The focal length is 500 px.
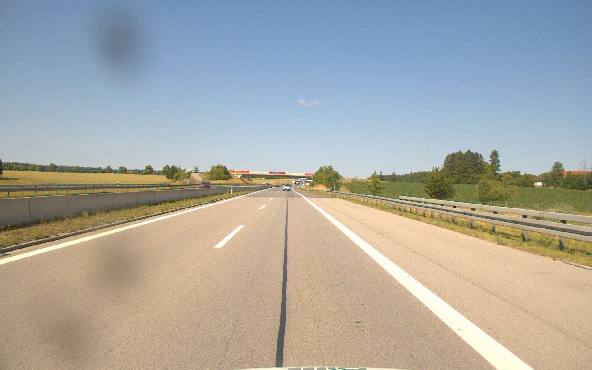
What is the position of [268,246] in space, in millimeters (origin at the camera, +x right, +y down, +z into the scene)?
(-801, 1486, 12119)

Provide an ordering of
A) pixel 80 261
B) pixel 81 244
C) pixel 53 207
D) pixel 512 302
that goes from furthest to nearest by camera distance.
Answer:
pixel 53 207, pixel 81 244, pixel 80 261, pixel 512 302

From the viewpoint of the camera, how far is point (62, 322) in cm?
541

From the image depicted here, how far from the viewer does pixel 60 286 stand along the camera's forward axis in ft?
23.4

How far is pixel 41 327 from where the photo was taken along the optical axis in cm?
513

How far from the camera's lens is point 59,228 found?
1464cm

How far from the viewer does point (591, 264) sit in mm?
9629

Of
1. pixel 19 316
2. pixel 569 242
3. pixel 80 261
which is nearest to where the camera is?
pixel 19 316

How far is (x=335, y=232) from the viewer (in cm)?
1538

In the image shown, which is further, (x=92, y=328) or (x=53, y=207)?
(x=53, y=207)

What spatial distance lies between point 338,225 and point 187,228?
5516 mm

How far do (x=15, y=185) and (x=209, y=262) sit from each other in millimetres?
35366

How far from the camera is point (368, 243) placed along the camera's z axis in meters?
12.9

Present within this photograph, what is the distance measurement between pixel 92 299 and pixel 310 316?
2.89 m

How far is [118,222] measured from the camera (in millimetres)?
18282

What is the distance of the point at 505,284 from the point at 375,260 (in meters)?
2.81

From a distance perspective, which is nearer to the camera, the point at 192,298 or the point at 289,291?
the point at 192,298

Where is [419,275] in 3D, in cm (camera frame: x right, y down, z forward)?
(198, 149, 833)

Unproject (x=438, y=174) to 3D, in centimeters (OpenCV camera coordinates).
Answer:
(2134, -108, 7738)

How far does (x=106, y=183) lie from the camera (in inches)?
2249

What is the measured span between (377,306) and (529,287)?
2792mm

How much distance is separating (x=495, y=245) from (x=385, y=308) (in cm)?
779

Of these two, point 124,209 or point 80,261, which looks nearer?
point 80,261
